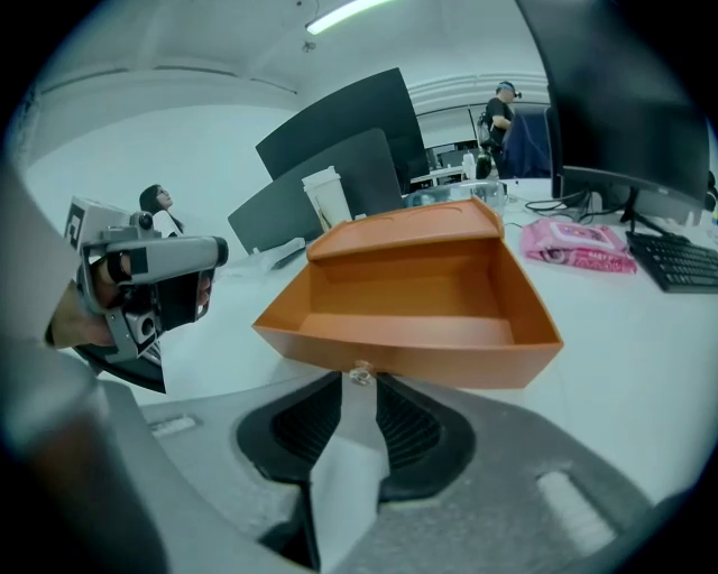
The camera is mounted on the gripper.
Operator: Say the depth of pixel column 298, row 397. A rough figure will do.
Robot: 0.06 metres
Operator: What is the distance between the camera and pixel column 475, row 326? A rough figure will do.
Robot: 0.15 metres
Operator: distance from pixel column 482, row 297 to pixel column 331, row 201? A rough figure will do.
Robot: 0.35 metres
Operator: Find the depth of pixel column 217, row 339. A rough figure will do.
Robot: 0.29 metres
